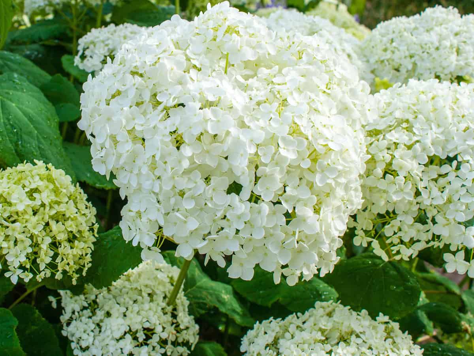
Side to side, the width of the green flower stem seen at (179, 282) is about 0.2 in.
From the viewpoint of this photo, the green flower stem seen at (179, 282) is 24.2 in away.
